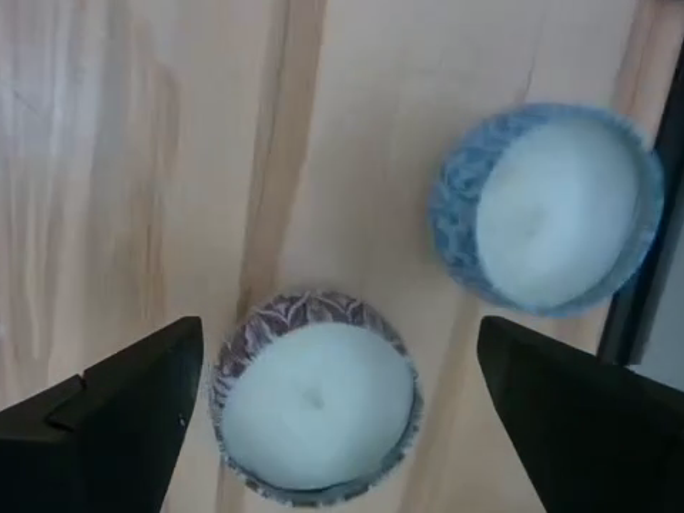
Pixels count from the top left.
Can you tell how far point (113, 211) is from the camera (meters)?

around 0.148 m

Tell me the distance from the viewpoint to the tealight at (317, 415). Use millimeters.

around 146 mm

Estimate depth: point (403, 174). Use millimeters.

around 170 mm

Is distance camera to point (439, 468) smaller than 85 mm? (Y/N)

N

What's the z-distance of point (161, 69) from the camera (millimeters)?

around 143 mm

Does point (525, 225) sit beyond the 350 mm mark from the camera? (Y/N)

N

